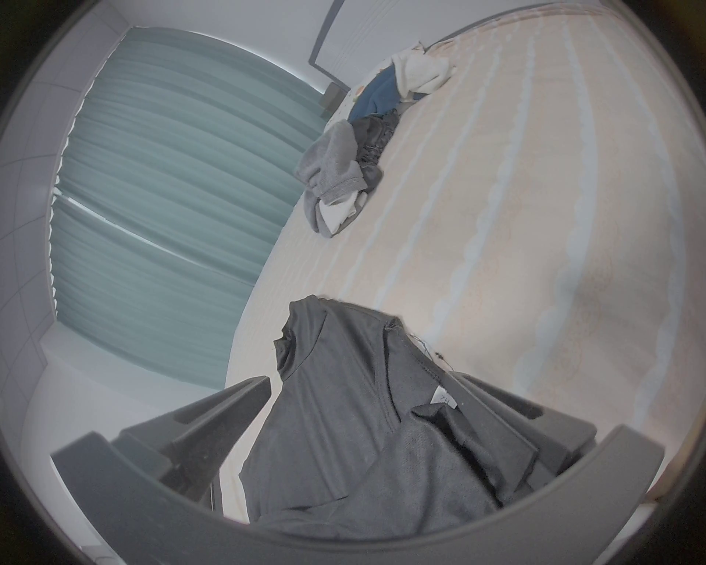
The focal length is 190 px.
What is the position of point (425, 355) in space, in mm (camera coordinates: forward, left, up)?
(146, -61, -60)

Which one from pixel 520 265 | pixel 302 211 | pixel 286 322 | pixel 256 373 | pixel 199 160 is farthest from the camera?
pixel 199 160

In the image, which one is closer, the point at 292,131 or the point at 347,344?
the point at 347,344

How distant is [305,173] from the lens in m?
0.359

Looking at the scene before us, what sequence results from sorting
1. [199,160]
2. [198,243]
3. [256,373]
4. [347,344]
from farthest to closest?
[198,243] → [199,160] → [256,373] → [347,344]

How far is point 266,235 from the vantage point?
1488 millimetres

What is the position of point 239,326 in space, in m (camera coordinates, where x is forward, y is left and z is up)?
(1.174, 0.774, -0.296)

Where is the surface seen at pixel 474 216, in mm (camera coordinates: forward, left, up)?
(152, -112, 61)

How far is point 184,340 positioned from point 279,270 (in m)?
1.829

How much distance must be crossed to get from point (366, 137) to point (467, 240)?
0.352 metres

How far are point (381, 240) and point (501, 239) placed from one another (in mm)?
152

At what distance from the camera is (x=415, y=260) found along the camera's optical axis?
0.633 ft

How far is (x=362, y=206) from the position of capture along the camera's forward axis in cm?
33.7

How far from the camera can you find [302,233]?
2.053ft

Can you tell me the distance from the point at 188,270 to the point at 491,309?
1.940 metres

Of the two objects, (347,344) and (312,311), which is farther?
(312,311)

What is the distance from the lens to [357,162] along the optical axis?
327mm

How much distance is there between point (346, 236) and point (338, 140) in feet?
0.623

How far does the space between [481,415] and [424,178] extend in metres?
0.259

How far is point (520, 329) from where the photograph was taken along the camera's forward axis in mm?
96

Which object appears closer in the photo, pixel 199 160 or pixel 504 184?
pixel 504 184

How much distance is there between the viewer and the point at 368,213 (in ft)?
1.020

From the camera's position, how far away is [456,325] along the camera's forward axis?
0.444 feet
